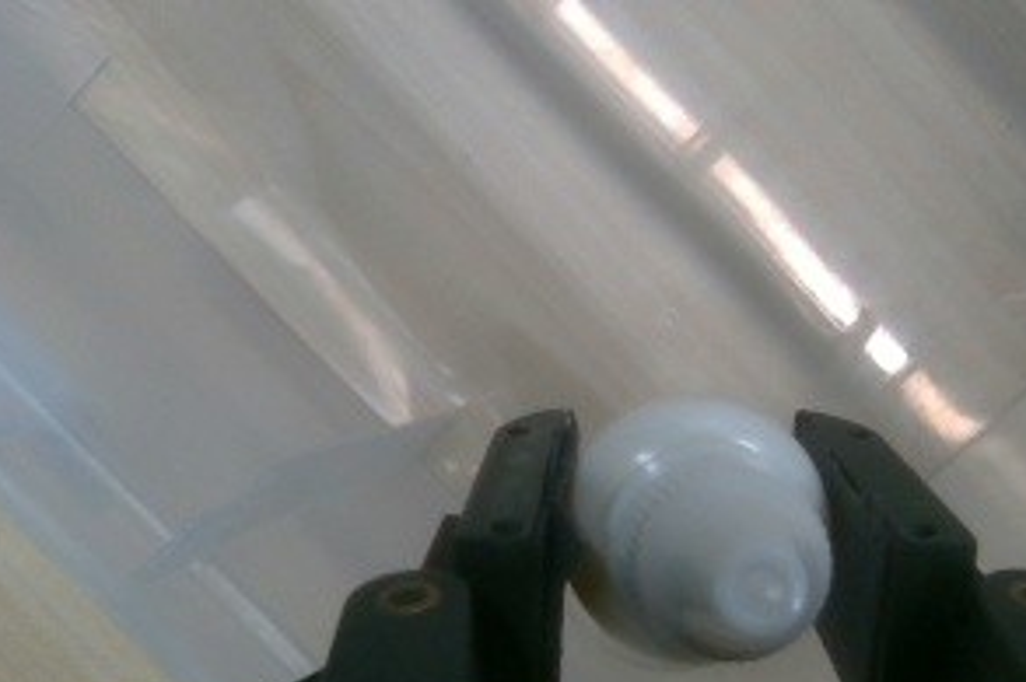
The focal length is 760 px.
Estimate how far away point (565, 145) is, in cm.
18.0
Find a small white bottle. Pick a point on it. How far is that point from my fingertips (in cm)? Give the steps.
Where the fingertips would meet: pixel (668, 463), depth ≈ 11.2 cm
Small white bottle: pixel (698, 498), depth ≈ 8.0 cm
Ahead = object depth − fingertip depth = 8.0 − 11.2 = -3.2 cm
Right of the fingertips ≈ 0.1 cm
Down from the fingertips ≈ 0.2 cm
Total distance = √(ahead² + right² + down²) = √((-3.2)² + 0.1² + 0.2²) = 3.2 cm
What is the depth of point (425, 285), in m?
0.186
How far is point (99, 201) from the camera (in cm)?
18.8
